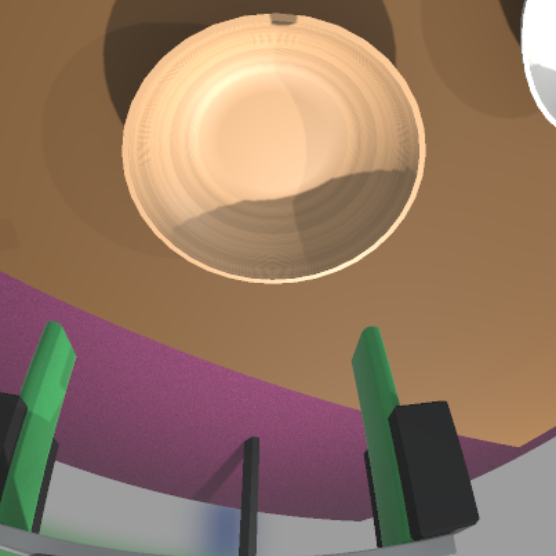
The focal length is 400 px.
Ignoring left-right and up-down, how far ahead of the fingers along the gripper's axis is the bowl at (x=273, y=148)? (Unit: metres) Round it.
0.10 m
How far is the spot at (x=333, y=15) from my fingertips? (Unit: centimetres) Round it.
15 cm
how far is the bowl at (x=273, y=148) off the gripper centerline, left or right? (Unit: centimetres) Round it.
right: 3 cm
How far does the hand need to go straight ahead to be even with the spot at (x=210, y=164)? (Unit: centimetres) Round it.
11 cm
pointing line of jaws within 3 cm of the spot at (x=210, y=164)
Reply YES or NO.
YES
